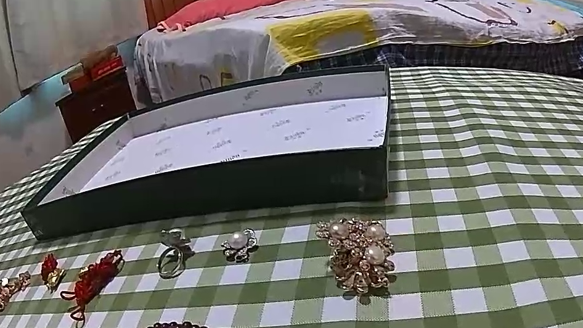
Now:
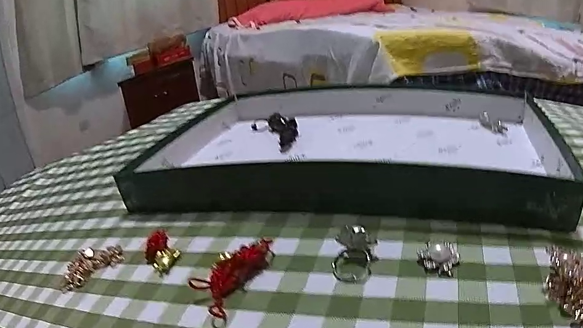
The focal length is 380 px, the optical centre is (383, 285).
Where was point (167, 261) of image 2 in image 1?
[55, 280]
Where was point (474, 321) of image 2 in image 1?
[252, 299]
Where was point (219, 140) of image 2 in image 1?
[113, 160]
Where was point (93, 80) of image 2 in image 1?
[33, 103]
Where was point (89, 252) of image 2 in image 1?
[5, 281]
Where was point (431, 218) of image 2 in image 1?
[249, 208]
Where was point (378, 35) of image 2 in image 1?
[269, 27]
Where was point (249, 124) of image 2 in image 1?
[141, 139]
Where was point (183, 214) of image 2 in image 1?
[75, 236]
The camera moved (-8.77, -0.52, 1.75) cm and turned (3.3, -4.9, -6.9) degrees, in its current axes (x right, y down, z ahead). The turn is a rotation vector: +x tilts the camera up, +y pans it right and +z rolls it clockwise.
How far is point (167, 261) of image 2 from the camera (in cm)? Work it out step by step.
In image 1: (55, 280)
Lens distortion: too large to triangulate
Depth by eye: about 19.5 cm
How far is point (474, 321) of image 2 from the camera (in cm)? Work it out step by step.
In image 1: (252, 299)
Lens distortion: small
Corrected for the turn = (252, 299) rotated by (-3.3, 4.9, 6.9) degrees = (285, 307)
Parallax in x = 285 - 474 = -189 px
Pixels from centre = 285 - 383 = -98 px
Depth = (focal length * move right - pixels from centre * move ahead) / parallax = (380 * (-8.77) - (-98) * 1.75) / (-189) = (-3332.6 - (-171.5)) / (-189) = -3161.1 / (-189) = 16.7 cm
